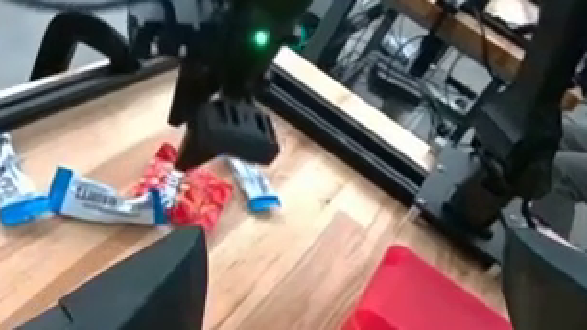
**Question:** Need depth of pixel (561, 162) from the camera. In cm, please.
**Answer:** 204 cm

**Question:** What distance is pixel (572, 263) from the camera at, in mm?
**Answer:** 87 mm

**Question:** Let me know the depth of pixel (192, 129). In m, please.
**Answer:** 0.41 m

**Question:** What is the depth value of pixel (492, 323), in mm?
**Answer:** 503 mm

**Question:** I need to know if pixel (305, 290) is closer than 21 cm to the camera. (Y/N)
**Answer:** N

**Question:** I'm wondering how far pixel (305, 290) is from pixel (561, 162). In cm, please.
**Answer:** 176 cm

